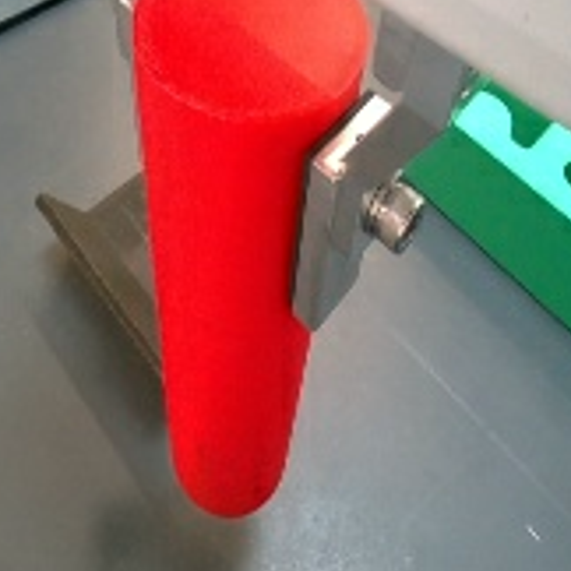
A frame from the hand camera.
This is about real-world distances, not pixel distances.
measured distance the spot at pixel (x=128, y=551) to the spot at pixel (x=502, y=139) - 276 millimetres.
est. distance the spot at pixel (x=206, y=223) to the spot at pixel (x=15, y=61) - 355 millimetres.
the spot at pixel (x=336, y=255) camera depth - 129 millimetres.
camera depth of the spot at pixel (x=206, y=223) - 128 millimetres.
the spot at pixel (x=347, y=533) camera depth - 273 millimetres.
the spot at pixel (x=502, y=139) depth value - 349 millimetres.
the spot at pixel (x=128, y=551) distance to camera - 252 millimetres.
